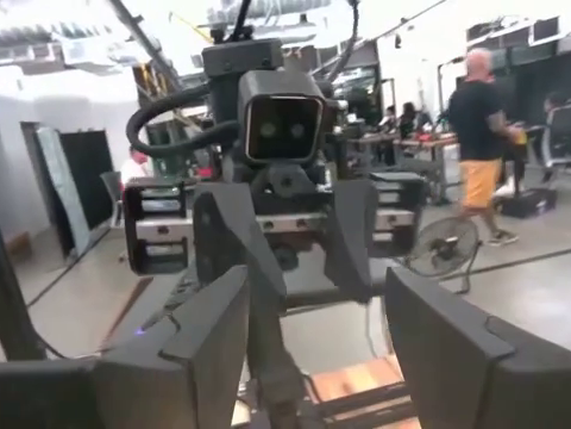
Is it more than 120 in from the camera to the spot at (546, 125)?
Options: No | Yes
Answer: Yes
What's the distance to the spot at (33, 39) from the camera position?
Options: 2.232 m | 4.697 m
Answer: 4.697 m
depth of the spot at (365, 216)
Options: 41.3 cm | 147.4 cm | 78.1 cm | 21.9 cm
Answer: 21.9 cm
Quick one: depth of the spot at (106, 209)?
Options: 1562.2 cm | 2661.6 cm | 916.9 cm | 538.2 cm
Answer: 538.2 cm
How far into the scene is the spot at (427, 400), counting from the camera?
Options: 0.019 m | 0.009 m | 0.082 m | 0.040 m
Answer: 0.082 m
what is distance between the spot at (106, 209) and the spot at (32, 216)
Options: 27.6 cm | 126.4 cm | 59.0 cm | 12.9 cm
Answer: 126.4 cm
